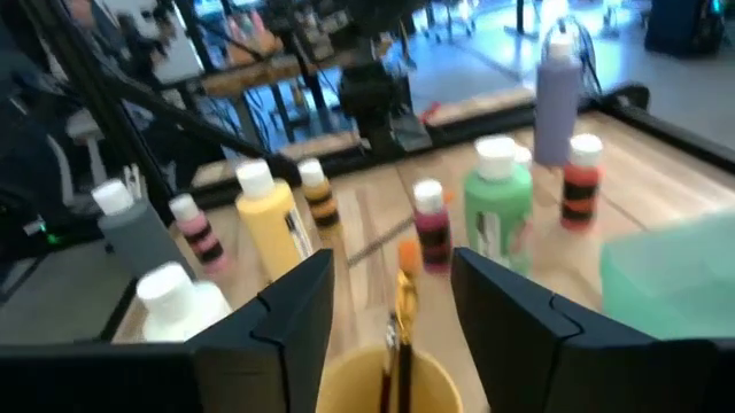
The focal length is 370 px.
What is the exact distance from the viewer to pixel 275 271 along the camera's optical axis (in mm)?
358

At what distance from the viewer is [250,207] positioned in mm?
318

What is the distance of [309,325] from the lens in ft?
0.241

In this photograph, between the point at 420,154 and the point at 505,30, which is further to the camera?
the point at 505,30

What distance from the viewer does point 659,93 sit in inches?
92.28

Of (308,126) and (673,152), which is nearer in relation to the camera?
(673,152)

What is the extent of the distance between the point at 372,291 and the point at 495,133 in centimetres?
36.5

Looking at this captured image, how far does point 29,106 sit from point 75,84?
256 millimetres

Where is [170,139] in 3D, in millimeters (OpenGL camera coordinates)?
(-823, 265, -1567)

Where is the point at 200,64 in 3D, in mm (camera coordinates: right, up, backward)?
(-719, 599, -1617)

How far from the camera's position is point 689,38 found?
2.561 meters

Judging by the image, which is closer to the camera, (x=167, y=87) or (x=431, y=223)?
(x=431, y=223)

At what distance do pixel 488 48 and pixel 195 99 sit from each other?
10.643ft

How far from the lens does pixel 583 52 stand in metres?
2.300

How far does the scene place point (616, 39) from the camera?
10.893ft

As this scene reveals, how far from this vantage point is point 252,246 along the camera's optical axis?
503mm

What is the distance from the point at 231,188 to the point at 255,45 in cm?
121.2

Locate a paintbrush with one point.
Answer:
(402,301)
